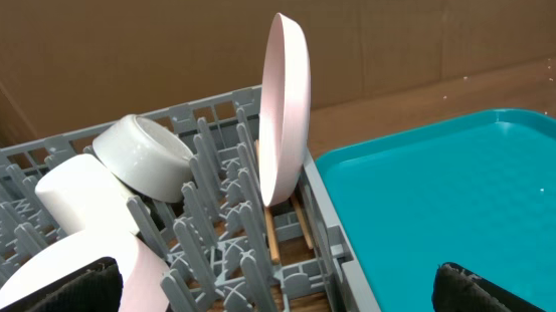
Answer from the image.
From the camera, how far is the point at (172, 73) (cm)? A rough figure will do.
57 cm

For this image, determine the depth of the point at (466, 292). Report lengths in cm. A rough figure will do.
8 cm

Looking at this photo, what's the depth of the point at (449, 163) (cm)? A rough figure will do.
39 cm

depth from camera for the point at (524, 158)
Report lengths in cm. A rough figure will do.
37 cm

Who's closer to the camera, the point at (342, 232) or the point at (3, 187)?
The point at (342, 232)

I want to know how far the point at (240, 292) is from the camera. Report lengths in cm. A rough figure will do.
26 cm

